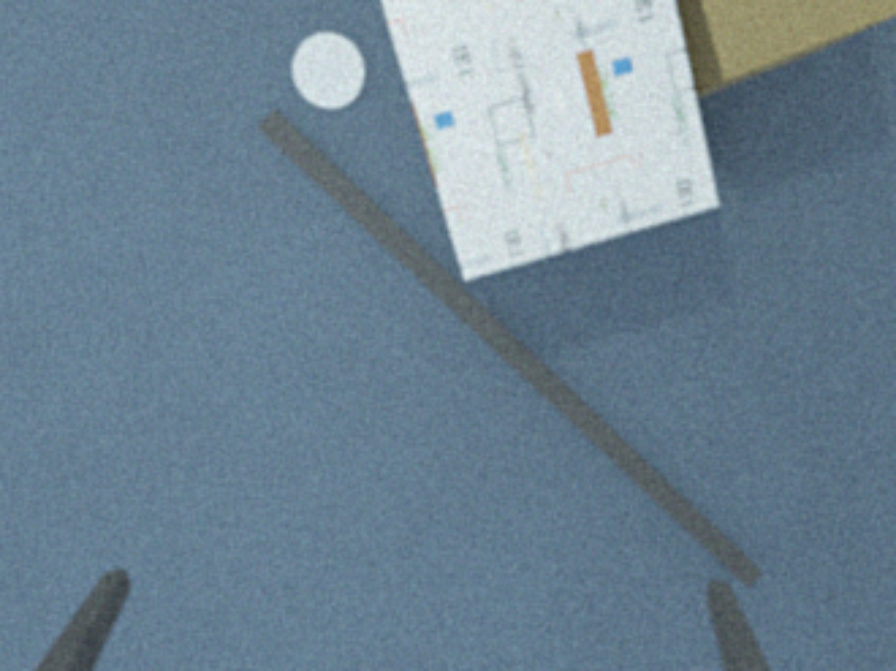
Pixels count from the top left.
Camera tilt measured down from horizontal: 80°
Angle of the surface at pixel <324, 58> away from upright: 90°
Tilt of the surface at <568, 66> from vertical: 90°
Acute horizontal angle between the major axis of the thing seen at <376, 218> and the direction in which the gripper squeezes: 42°
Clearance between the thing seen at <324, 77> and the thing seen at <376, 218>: 1.0cm
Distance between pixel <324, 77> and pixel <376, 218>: 5.2cm
